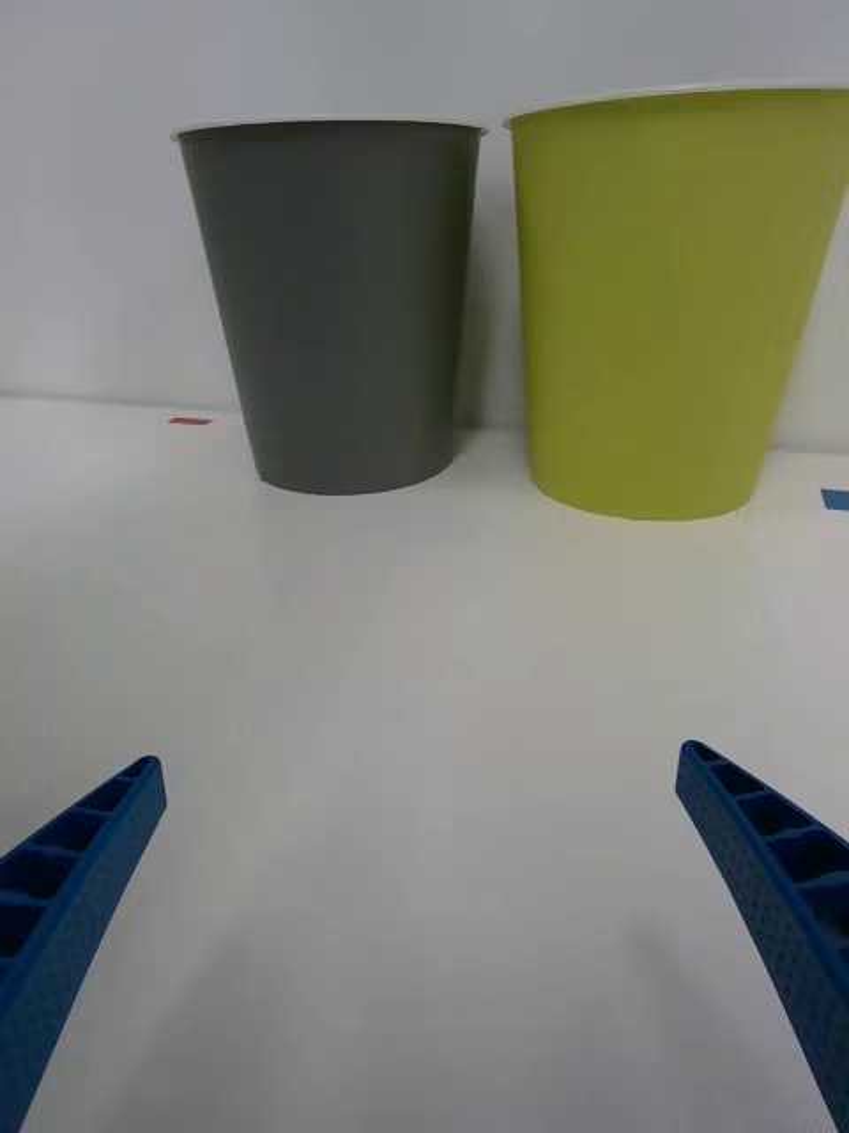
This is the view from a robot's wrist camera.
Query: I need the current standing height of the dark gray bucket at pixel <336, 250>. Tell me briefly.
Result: I'd say 223 mm.
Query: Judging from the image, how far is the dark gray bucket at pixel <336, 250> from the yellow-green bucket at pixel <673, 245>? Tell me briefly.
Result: Around 192 mm.
